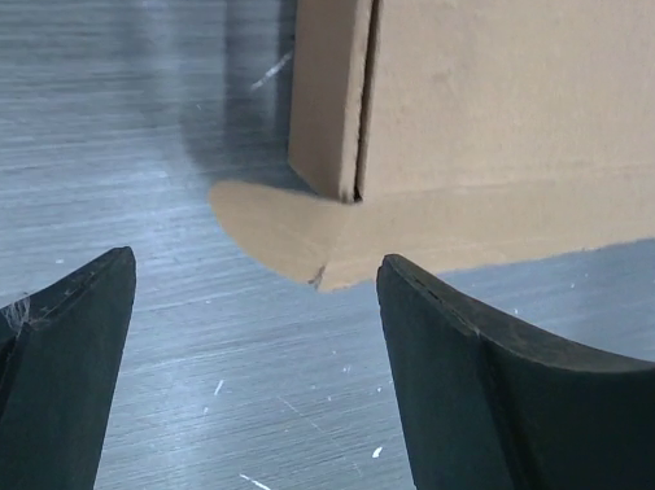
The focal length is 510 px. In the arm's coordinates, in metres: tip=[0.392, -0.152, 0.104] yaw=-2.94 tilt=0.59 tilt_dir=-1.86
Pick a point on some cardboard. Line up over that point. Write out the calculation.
Cardboard: at (484, 75)
Going straight down, the gripper lands at: (193, 165)
Gap right in the image ≈ 0.096 m
Gap up in the image ≈ 0.046 m
Image right, in the arm's axes = (cos(yaw), sin(yaw)) = (cos(-2.94), sin(-2.94)) = (-0.980, -0.200)
Image up, in the arm's axes = (-sin(yaw), cos(yaw)) = (0.200, -0.980)
Move = gap right · image right + gap up · image up = 0.096 · (-0.980, -0.200) + 0.046 · (0.200, -0.980) = (-0.085, -0.064) m
Target = tip + move = (0.392, -0.152) + (-0.085, -0.064) = (0.307, -0.216) m
Length of the move = √((-0.085)² + (-0.064)²) = 0.106 m
Lined up to begin with (within 0.02 m)? 0.106 ≥ 0.02, so no
